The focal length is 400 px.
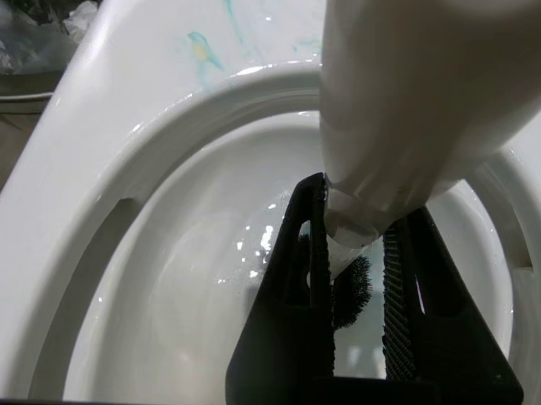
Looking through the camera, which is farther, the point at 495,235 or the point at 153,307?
the point at 153,307

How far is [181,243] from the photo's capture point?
0.336 metres

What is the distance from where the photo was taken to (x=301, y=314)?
80 millimetres

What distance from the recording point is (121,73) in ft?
0.787

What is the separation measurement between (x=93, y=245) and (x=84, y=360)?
86mm

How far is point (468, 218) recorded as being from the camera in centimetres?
28.0

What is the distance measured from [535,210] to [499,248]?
6.2cm

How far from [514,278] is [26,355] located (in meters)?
0.305

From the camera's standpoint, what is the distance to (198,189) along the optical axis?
1.050 feet

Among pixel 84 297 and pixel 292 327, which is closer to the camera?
pixel 292 327

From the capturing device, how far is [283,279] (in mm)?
89

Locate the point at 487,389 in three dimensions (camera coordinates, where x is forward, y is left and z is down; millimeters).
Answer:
(63, -36, 31)

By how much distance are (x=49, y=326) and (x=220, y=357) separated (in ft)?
0.499

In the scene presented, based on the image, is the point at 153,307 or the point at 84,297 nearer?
the point at 84,297

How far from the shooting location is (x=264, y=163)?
32.6cm

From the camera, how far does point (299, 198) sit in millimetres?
116

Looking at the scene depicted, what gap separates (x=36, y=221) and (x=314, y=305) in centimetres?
20.3

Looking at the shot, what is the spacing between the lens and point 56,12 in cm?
47.9

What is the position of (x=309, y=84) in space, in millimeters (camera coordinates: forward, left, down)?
(246, -24, -72)

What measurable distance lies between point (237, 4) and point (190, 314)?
9.61 inches

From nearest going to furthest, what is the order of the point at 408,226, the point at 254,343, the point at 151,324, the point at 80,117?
the point at 254,343 → the point at 408,226 → the point at 80,117 → the point at 151,324

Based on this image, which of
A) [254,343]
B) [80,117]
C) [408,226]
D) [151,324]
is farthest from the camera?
[151,324]

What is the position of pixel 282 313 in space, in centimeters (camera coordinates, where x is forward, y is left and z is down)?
(8.0, -0.2, 2.2)
